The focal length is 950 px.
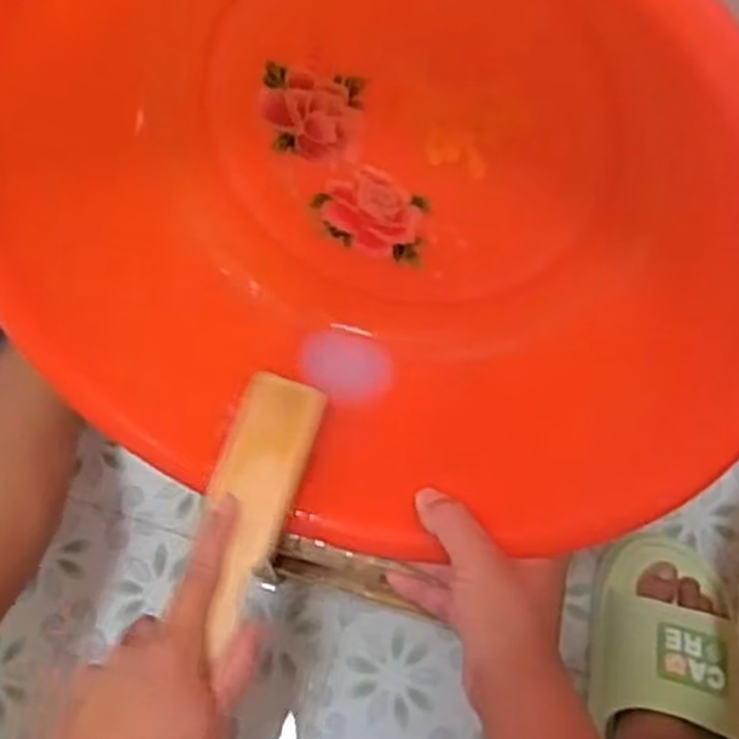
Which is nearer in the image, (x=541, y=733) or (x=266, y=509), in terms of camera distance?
(x=541, y=733)

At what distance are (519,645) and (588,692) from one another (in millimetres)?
339

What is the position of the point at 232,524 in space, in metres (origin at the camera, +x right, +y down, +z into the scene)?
(-0.071, 0.080, 0.492)

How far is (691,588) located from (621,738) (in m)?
0.14

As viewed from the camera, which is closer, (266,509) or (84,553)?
(266,509)

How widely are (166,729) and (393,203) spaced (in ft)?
0.94

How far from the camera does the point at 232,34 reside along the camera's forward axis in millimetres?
469

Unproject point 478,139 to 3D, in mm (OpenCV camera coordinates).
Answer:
(55, -116, 475)

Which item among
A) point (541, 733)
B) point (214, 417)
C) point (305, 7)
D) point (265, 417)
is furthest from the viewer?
point (214, 417)

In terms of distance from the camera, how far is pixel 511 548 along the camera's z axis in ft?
1.60

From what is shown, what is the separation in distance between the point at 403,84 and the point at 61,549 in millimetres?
507

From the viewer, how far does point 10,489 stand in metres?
0.55

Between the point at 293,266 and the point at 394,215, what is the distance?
7.7 cm

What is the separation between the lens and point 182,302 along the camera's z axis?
544 millimetres

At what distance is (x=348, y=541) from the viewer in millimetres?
519

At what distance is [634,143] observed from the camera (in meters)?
0.45

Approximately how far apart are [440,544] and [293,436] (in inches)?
3.80

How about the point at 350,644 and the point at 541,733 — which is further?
the point at 350,644

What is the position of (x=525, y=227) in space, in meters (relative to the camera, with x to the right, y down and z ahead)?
(0.081, -0.074, 0.492)

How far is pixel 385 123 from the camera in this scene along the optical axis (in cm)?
48.1

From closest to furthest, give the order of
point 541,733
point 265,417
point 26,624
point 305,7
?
point 541,733
point 305,7
point 265,417
point 26,624

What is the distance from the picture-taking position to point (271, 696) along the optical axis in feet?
2.48

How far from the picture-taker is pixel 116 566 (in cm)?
77.8
